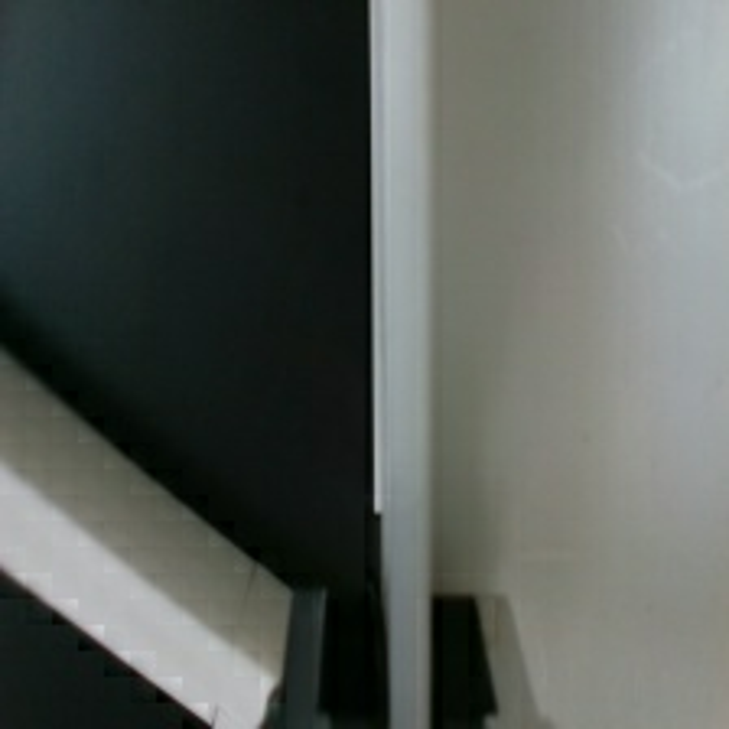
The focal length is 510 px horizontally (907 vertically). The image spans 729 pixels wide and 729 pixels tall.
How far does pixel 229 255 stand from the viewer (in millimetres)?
176

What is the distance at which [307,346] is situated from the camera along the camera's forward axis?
0.595 feet

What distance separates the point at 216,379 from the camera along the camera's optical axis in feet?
0.604

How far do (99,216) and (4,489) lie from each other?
2.22 inches

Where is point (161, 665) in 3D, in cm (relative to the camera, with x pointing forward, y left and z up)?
(17.1, 6.9, -5.7)

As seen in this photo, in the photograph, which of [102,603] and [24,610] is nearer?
[102,603]

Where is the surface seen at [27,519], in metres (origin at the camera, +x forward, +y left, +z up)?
(0.162, 0.107, -0.028)

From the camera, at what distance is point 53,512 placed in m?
0.162

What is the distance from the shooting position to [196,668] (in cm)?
17.2

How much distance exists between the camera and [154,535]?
0.175m

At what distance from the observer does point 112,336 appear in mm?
181

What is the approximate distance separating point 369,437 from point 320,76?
0.072 meters

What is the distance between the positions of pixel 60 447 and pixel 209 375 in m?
0.049

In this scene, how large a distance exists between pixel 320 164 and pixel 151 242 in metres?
0.060

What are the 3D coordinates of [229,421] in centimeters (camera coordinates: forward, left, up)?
(18.7, 5.1, -1.3)

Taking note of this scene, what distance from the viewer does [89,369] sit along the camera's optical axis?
18.3 centimetres

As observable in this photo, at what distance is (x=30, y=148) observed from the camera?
17.0 cm
